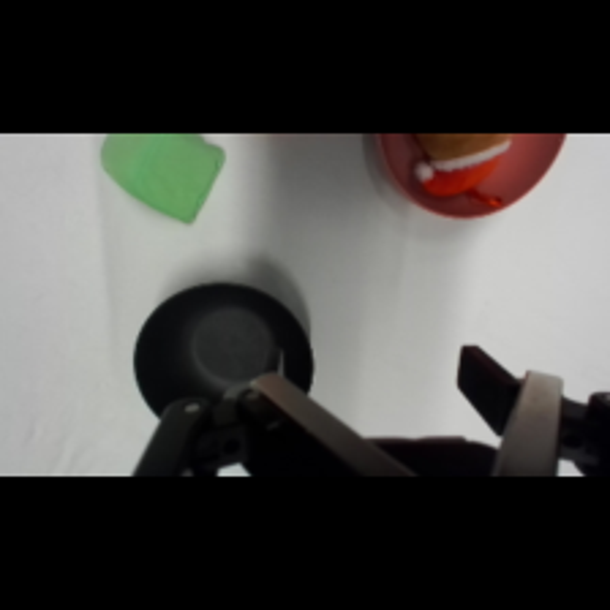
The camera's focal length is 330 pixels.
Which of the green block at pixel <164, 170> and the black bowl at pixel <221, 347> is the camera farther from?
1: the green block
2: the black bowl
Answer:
2
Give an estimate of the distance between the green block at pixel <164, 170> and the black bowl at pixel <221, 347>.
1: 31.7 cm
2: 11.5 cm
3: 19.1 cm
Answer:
3
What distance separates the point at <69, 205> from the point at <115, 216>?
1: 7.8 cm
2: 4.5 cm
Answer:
2
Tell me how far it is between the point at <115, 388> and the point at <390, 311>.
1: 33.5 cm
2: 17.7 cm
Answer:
1
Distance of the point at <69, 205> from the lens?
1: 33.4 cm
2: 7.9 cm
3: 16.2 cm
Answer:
1
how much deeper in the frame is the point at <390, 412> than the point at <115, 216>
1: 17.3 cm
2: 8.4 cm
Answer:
2
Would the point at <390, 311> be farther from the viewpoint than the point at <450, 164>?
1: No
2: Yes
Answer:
2
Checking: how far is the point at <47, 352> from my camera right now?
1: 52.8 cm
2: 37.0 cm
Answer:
2
